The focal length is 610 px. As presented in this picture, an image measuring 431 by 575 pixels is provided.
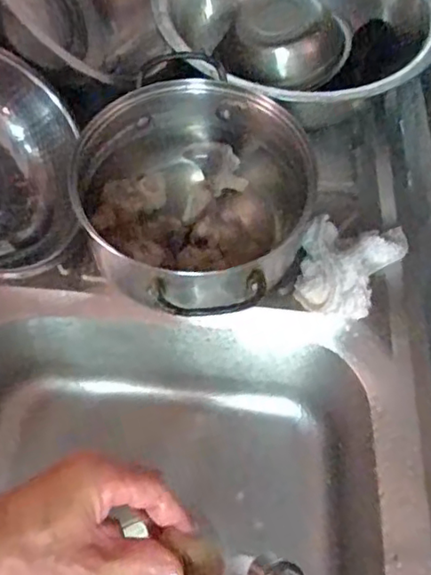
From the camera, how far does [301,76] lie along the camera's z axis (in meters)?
0.734

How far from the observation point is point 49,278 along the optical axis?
629 millimetres

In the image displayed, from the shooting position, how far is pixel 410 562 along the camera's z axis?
50.7cm

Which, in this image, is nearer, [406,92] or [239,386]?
[239,386]

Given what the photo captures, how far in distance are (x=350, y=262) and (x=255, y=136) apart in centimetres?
17.4

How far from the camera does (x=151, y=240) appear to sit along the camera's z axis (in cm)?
59.9

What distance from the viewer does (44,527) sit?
0.324 metres

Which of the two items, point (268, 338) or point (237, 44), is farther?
point (237, 44)

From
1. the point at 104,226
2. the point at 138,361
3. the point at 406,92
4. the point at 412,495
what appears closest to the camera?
the point at 412,495

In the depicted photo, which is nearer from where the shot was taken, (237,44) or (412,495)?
(412,495)

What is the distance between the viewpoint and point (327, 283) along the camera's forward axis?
0.578 meters

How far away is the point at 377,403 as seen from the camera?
1.926 feet

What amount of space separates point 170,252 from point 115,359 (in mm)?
182

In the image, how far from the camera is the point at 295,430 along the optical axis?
0.704m

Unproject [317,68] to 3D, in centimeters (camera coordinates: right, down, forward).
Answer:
(12.4, -26.6, 73.4)

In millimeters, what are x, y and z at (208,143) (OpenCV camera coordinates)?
(-8, -158, 660)

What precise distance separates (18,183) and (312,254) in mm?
321

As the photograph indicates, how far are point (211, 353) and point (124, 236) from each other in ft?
0.535

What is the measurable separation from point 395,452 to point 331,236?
21.6 centimetres

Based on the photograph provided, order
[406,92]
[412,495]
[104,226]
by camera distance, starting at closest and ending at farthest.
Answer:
[412,495]
[104,226]
[406,92]

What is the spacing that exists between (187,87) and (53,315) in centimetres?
27.1

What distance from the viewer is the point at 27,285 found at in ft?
2.054

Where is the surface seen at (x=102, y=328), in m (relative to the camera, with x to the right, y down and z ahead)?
(-0.120, 0.043, 0.647)
